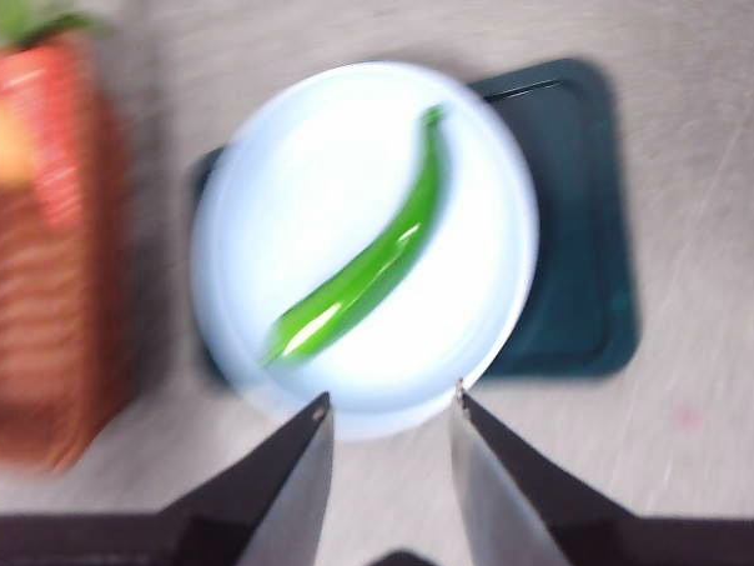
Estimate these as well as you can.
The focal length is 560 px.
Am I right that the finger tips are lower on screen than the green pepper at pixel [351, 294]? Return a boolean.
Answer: true
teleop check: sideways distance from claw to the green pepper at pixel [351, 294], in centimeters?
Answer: left 2.3
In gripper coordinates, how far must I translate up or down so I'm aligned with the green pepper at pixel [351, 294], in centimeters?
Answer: down 3.3
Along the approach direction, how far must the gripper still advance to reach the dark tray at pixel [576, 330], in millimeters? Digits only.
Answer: 148
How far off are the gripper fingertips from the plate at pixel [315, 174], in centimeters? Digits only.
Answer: 24.3
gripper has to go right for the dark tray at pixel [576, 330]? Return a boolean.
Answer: true
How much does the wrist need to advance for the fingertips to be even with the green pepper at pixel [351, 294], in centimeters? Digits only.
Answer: 17.3
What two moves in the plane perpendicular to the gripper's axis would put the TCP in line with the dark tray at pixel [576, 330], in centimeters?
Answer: right 8.9; down 4.3
